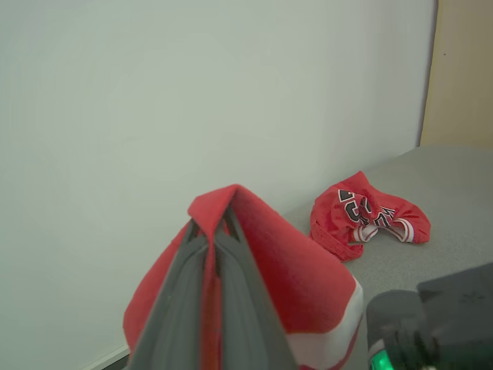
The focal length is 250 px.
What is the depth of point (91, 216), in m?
0.547
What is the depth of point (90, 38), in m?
0.458
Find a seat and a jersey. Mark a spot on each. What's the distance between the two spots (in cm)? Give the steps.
Seat: pixel (471, 205), depth ≈ 57.2 cm
Jersey: pixel (366, 220), depth ≈ 49.9 cm
Gap across the image ≈ 31.7 cm
Depth gap = 57.2 − 49.9 = 7.3 cm
Total distance = √(gap across the image² + depth gap²) = √(31.7² + 7.3²) = 32.5 cm
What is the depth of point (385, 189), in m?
0.722
